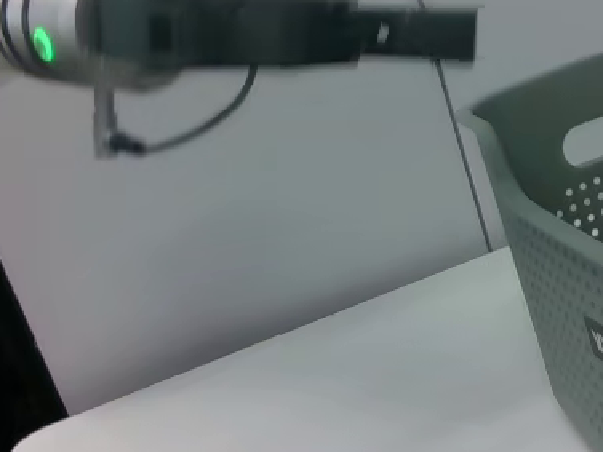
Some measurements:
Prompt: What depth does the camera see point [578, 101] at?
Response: about 22.1 in

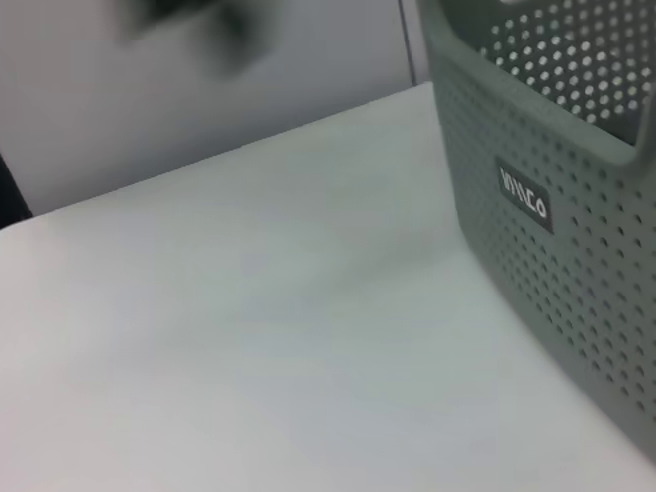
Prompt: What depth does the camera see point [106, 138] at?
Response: about 29.5 in

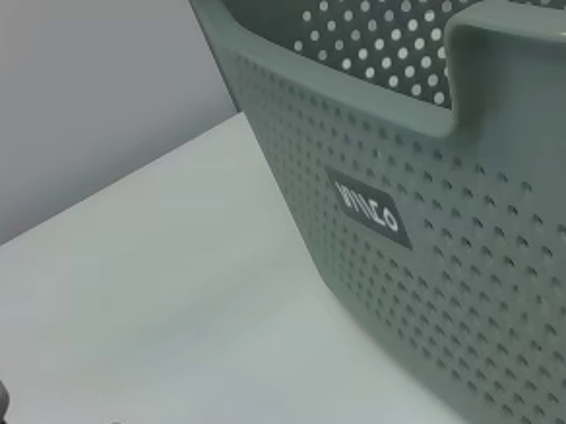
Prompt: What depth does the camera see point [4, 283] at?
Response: about 28.1 in

